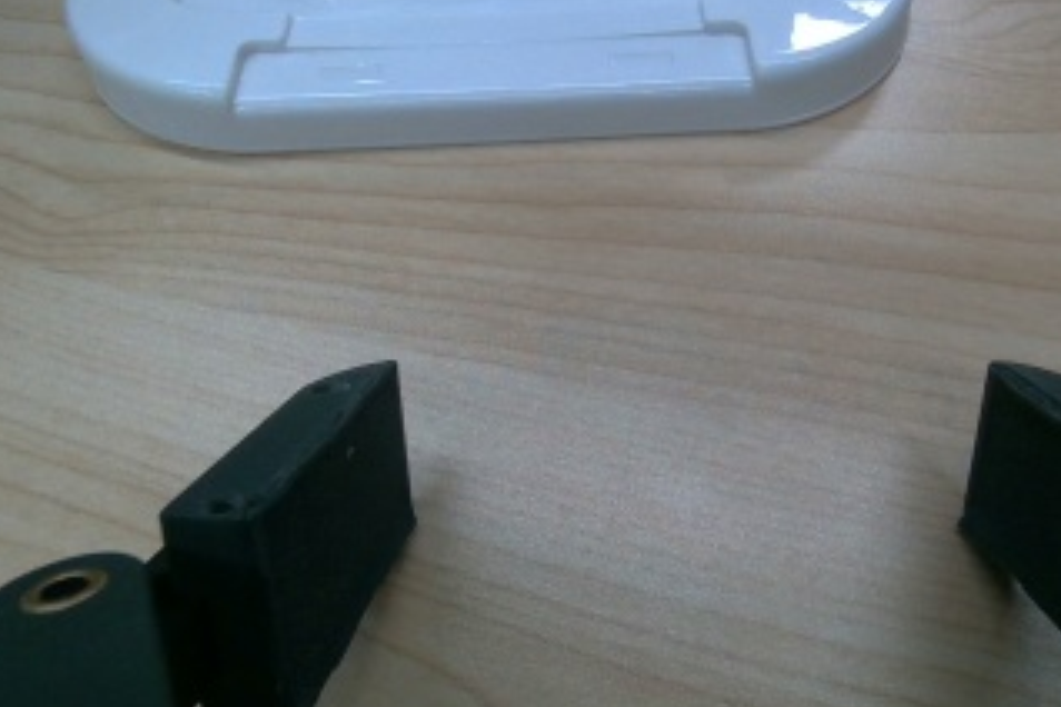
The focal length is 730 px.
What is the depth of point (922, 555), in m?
0.099
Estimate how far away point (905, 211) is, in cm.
12.9
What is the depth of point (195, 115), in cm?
12.9
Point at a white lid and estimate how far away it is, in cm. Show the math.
Pixel: (255, 55)
Opposite edges: (81, 56), (895, 56)
Apparent span = 895 − 81 = 814 px
Actual span ≈ 15.2 cm
Depth = focal length × actual span / apparent span = 730 × 15.2 / 814 = 13.6 cm
